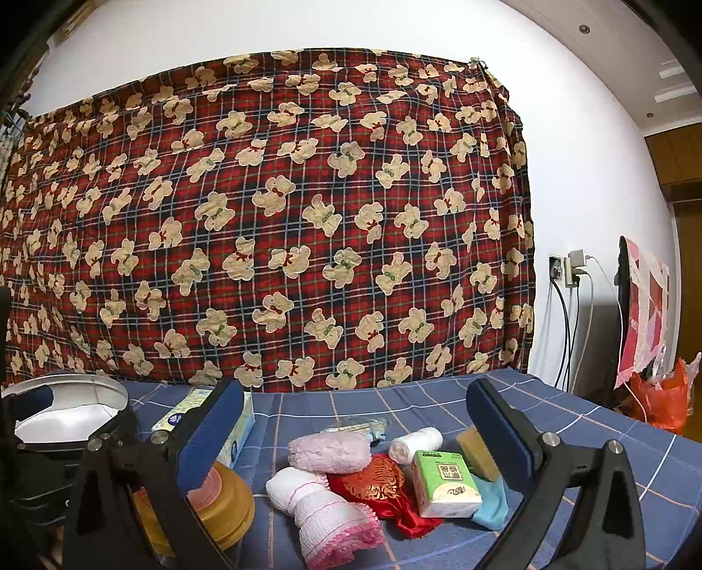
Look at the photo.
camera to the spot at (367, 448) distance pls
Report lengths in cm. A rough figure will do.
22 centimetres
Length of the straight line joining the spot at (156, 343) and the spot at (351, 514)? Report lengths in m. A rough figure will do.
0.46 metres
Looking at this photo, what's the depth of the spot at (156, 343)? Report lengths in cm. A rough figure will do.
41 centimetres
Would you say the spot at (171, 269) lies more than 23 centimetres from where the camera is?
Yep
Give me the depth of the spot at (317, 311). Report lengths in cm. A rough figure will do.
49 centimetres
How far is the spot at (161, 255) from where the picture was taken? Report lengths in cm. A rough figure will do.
39 centimetres
